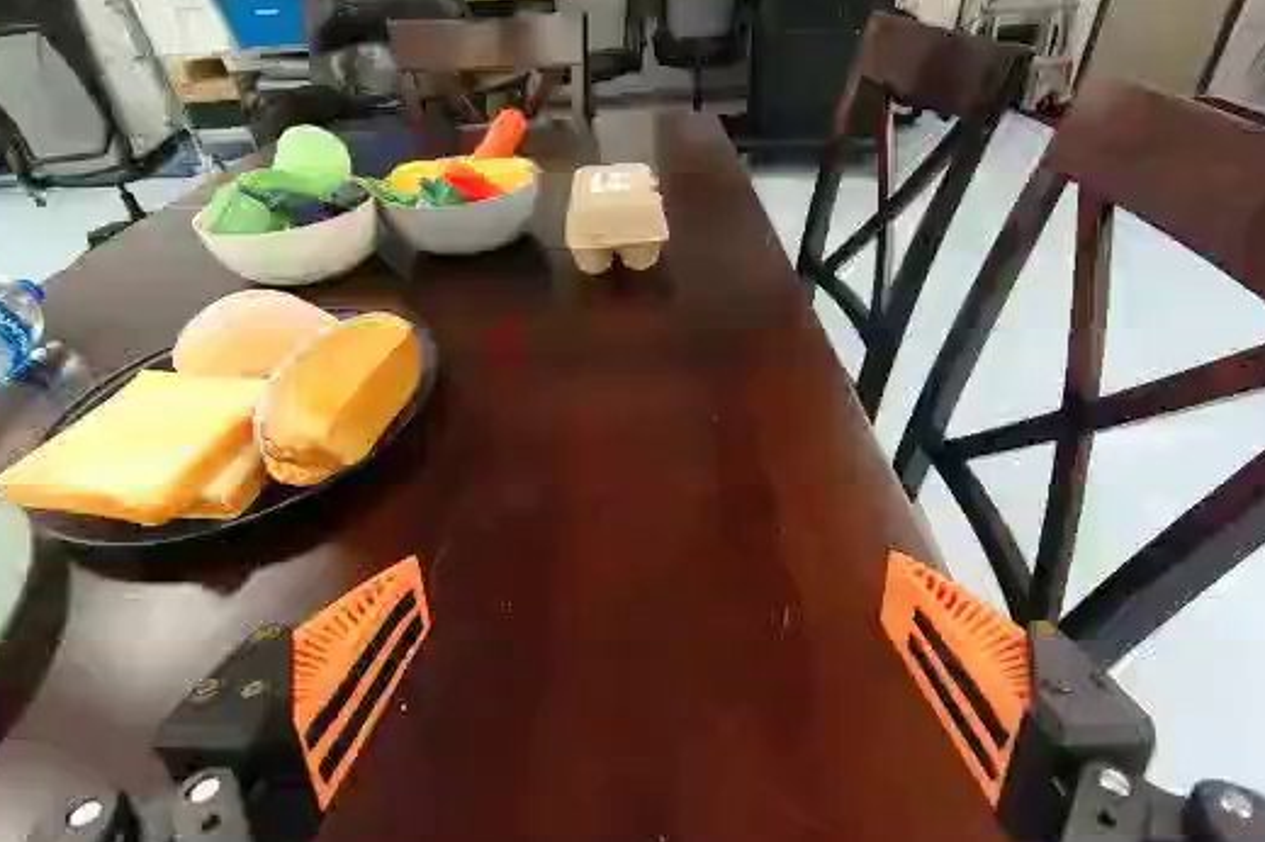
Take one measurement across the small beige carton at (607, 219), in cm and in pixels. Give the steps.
True span ~ 9.3 cm
Edge pixels: (565, 219), (665, 219)
Span in pixels = 665 - 565 = 100 px
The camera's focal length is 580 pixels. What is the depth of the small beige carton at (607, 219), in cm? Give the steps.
Distance from the camera = focal length * true span / span in pixels = 580 * 9.3 / 100 = 53.9 cm
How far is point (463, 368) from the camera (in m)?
0.457
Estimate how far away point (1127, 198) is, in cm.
45.5
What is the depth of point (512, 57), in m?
1.106
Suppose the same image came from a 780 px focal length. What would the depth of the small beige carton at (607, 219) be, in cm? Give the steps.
Distance from the camera = focal length * true span / span in pixels = 780 * 9.3 / 100 = 72.5 cm
